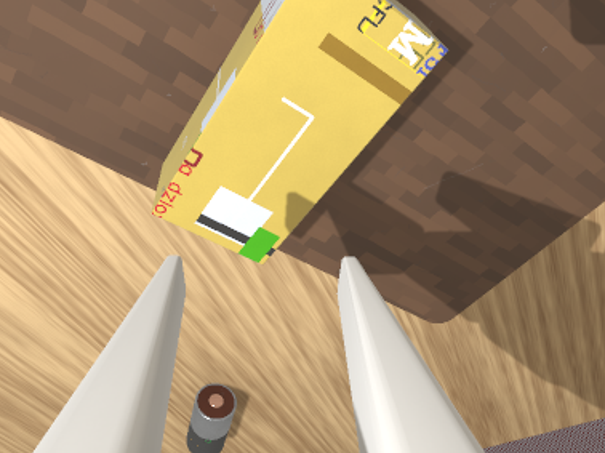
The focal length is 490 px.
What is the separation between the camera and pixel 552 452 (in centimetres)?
228.6

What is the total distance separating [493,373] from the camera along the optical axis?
0.416 meters

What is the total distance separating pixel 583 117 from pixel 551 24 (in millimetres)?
59

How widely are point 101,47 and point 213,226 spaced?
97 mm

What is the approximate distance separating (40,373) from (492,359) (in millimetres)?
356

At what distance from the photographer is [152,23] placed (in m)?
0.220

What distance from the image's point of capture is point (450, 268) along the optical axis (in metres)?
0.334

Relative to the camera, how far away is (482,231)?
0.317m

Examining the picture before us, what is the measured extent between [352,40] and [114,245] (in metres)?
0.190

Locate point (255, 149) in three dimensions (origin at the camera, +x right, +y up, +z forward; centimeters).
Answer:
(-2.1, 3.3, 21.2)

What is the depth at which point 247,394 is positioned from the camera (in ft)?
1.330

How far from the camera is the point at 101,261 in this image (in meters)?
0.303

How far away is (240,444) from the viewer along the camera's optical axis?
45.4 centimetres

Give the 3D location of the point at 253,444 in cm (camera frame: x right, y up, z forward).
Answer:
(-4.6, -20.5, 45.6)

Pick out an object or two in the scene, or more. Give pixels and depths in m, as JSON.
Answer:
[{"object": "battery", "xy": [210, 420], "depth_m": 0.366}, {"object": "box", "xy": [293, 103], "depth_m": 0.201}]
